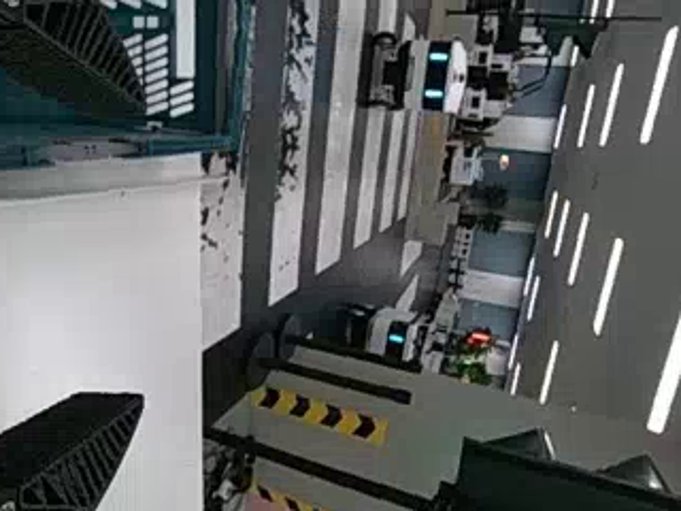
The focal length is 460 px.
point column 624, row 154 depth - 6.27 metres
point column 122, row 326 to point column 379, row 120 straight line - 4.06 metres
depth reading for point column 122, row 326 - 0.52 metres
point column 660, row 235 depth - 4.51 metres
